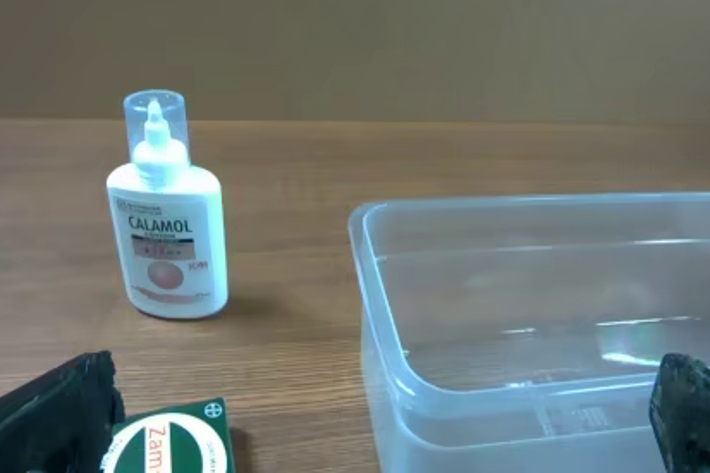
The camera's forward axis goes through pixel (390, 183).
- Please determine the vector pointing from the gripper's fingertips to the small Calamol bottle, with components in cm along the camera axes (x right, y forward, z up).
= -11.7, 19.9, 2.9
